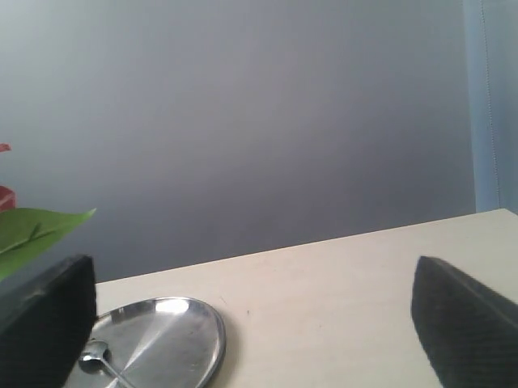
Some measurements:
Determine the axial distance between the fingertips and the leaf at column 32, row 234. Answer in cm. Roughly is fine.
12 cm

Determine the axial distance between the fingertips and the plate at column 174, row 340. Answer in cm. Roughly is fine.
31 cm

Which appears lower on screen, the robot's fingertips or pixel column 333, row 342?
pixel column 333, row 342

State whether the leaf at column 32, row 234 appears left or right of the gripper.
left

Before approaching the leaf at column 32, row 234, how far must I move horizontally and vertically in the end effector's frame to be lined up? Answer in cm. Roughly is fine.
left by 14 cm, then down by 5 cm

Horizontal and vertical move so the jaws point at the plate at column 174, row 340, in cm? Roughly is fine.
left by 10 cm, then down by 30 cm

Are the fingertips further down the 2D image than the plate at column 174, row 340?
no

